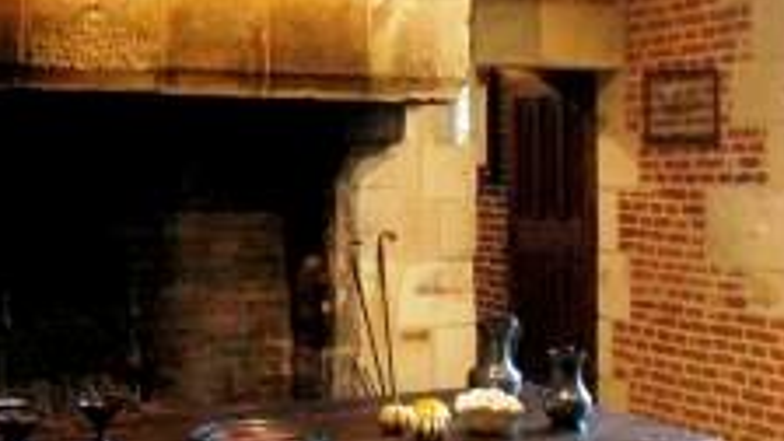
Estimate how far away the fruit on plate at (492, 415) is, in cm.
353.3
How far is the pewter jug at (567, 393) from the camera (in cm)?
365.2
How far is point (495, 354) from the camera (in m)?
3.926
